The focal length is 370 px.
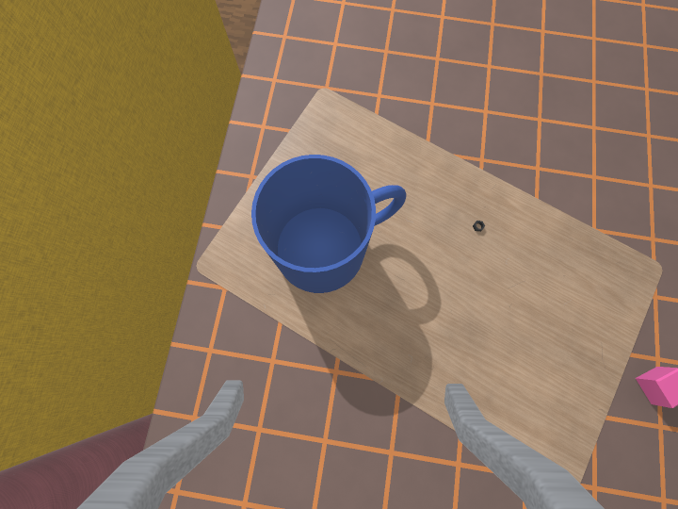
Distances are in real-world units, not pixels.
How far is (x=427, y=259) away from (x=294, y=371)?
0.544 feet

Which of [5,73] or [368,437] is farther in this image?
[5,73]

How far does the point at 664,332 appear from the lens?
0.351 meters

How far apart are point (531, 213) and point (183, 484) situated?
16.20 inches

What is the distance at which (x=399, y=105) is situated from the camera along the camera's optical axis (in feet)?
1.330

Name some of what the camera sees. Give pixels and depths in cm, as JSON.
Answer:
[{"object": "nut", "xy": [479, 222], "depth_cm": 37.0}, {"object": "block", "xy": [660, 385], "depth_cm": 31.6}, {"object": "mug", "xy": [318, 220], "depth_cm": 36.8}]

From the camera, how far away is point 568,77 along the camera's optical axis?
416 mm

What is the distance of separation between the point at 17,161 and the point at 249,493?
0.433 m

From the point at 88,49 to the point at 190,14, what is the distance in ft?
1.045

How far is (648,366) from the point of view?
1.125ft

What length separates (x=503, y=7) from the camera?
1.438 feet

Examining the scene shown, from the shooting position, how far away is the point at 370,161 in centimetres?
38.8

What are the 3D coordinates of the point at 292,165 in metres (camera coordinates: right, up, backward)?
(-0.035, 0.066, -0.274)

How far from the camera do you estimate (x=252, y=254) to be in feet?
1.192

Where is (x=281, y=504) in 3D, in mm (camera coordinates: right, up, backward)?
(-49, -212, -313)

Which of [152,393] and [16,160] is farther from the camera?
[152,393]

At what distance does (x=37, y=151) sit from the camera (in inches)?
17.30

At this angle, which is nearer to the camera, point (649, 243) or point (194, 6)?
point (649, 243)
